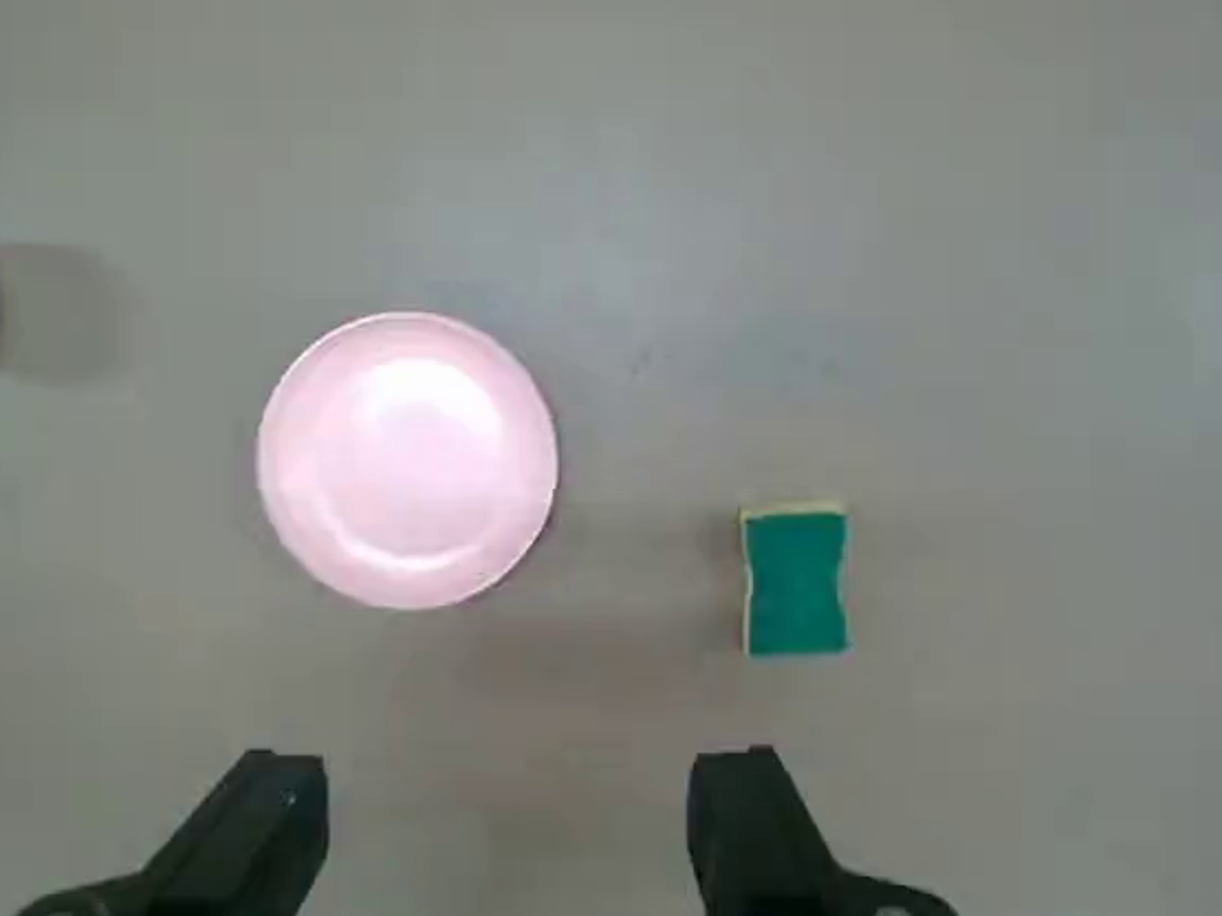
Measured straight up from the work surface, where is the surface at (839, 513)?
Around 21 mm
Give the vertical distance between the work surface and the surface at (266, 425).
Around 18 mm
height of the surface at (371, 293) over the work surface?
Around 0 mm
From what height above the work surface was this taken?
Around 587 mm
